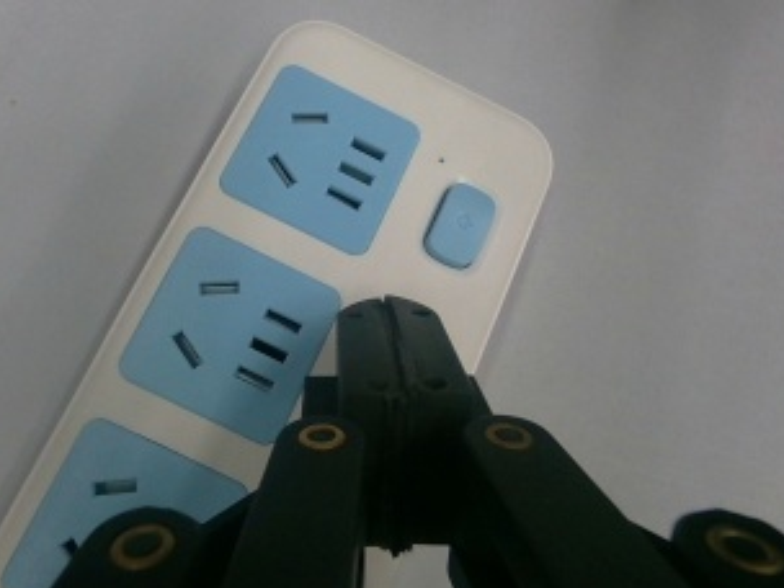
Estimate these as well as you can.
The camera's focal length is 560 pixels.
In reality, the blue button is 11 millimetres wide.
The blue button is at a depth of 120 millimetres.
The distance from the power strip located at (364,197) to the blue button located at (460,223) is 21 millimetres.
